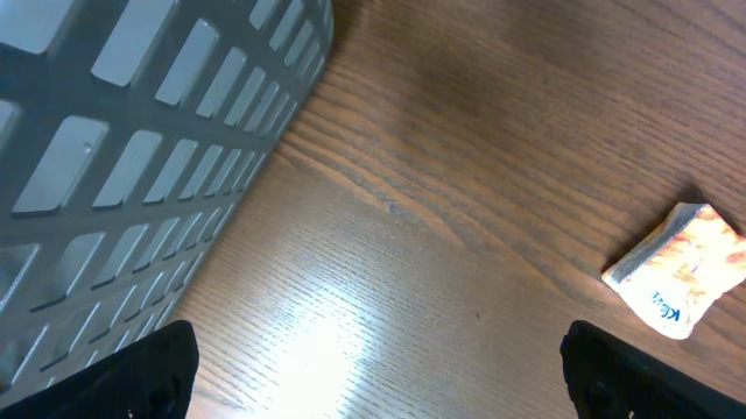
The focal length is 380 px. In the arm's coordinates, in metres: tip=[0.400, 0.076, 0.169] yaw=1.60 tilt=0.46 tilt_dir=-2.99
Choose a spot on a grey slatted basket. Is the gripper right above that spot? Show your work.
Grey slatted basket: at (156, 87)
Going straight down, the gripper lands at: (389, 256)
Offset right in the picture ≈ -0.069 m
Offset up in the picture ≈ 0.071 m
Picture right, in the arm's axes = (cos(yaw), sin(yaw)) = (cos(1.60), sin(1.60)) = (-0.029, 1.000)
Picture up, in the arm's axes = (-sin(yaw), cos(yaw)) = (-1.000, -0.029)
Move = offset right × picture right + offset up × picture up = -0.069 × (-0.029, 1.000) + 0.071 × (-1.000, -0.029) = (-0.069, -0.071) m
Goal = tip + move = (0.400, 0.076) + (-0.069, -0.071) = (0.331, 0.005) m
Length of the move = √((-0.069)² + (-0.071)²) = 0.099 m
Lined up (within 0.02 m)? 0.099 ≥ 0.02, so no
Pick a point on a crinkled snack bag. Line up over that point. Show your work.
Crinkled snack bag: at (684, 265)
Going straight down, the gripper lands at: (389, 256)
Offset right in the picture ≈ 0.182 m
Offset up in the picture ≈ 0.002 m
Picture right, in the arm's axes = (cos(yaw), sin(yaw)) = (cos(1.60), sin(1.60)) = (-0.029, 1.000)
Picture up, in the arm's axes = (-sin(yaw), cos(yaw)) = (-1.000, -0.029)
Move = offset right × picture right + offset up × picture up = 0.182 × (-0.029, 1.000) + 0.002 × (-1.000, -0.029) = (-0.007, 0.182) m
Goal = tip + move = (0.400, 0.076) + (-0.007, 0.182) = (0.393, 0.258) m
Length of the move = √((-0.007)² + 0.182²) = 0.182 m
Lined up before the move (within 0.02 m)? 0.182 ≥ 0.02, so no
